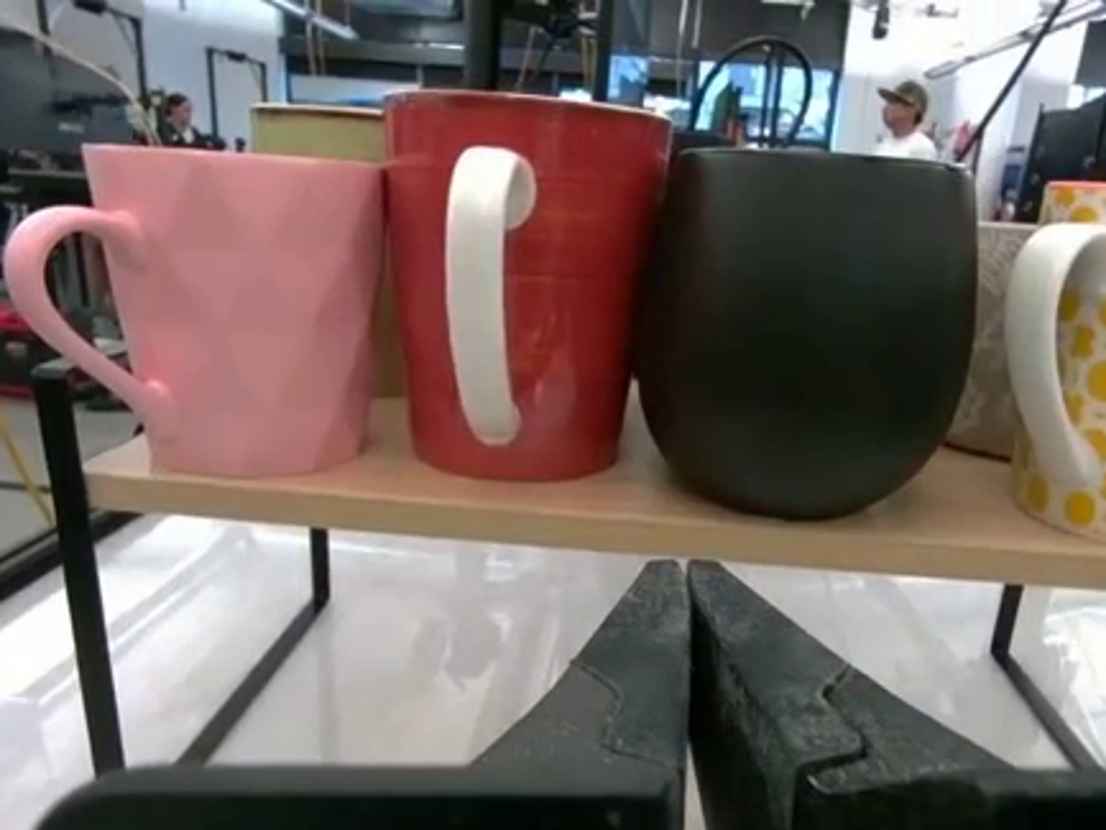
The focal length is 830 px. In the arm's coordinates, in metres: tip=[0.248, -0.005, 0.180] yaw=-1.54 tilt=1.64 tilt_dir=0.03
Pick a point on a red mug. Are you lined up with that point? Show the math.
Red mug: at (527, 174)
Going straight down, the gripper lands: below the image
Error right in the image ≈ -0.038 m
Error up in the image ≈ 0.155 m
Image right, in the arm's axes = (cos(yaw), sin(yaw)) = (cos(-1.54), sin(-1.54)) = (0.031, -1.000)
Image up, in the arm's axes = (-sin(yaw), cos(yaw)) = (1.000, 0.031)
Move = error right · image right + error up · image up = -0.038 · (0.031, -1.000) + 0.155 · (1.000, 0.031) = (0.154, 0.043) m
Goal = tip + move = (0.248, -0.005) + (0.154, 0.043) = (0.402, 0.038) m
Length of the move = √(0.154² + 0.043²) = 0.160 m
Lined up (within 0.02 m)? 0.160 ≥ 0.02, so no
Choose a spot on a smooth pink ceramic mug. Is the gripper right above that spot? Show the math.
Smooth pink ceramic mug: at (236, 231)
Going straight down, the gripper lands: below the image
Error right in the image ≈ -0.123 m
Error up in the image ≈ 0.154 m
Image right, in the arm's axes = (cos(yaw), sin(yaw)) = (cos(-1.54), sin(-1.54)) = (0.031, -1.000)
Image up, in the arm's axes = (-sin(yaw), cos(yaw)) = (1.000, 0.031)
Move = error right · image right + error up · image up = -0.123 · (0.031, -1.000) + 0.154 · (1.000, 0.031) = (0.150, 0.128) m
Goal = tip + move = (0.248, -0.005) + (0.150, 0.128) = (0.398, 0.123) m
Length of the move = √(0.150² + 0.128²) = 0.197 m
Lined up (within 0.02 m)? 0.197 ≥ 0.02, so no
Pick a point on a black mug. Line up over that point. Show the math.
Black mug: at (810, 282)
Going straight down, the gripper lands: below the image
Error right in the image ≈ 0.043 m
Error up in the image ≈ 0.135 m
Image right, in the arm's axes = (cos(yaw), sin(yaw)) = (cos(-1.54), sin(-1.54)) = (0.031, -1.000)
Image up, in the arm's axes = (-sin(yaw), cos(yaw)) = (1.000, 0.031)
Move = error right · image right + error up · image up = 0.043 · (0.031, -1.000) + 0.135 · (1.000, 0.031) = (0.136, -0.039) m
Goal = tip + move = (0.248, -0.005) + (0.136, -0.039) = (0.384, -0.044) m
Length of the move = √(0.136² + (-0.039)²) = 0.141 m
Lined up before moving (within 0.02 m)? 0.141 ≥ 0.02, so no
